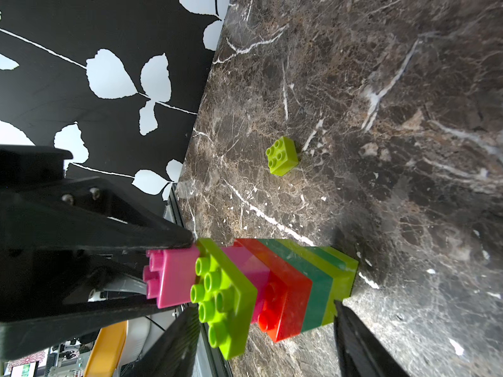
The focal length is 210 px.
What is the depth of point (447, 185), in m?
0.140
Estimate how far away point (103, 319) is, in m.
0.115
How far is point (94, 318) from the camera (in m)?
0.113
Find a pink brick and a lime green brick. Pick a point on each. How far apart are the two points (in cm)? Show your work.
Pink brick: pixel (169, 274), depth ≈ 12.0 cm
Lime green brick: pixel (280, 153), depth ≈ 24.2 cm
Gap across the image ≈ 11.2 cm
Depth gap = 24.2 - 12.0 = 12.2 cm
Straight-line distance = √(gap across the image² + depth gap²) = √(11.2² + 12.2²) = 16.6 cm
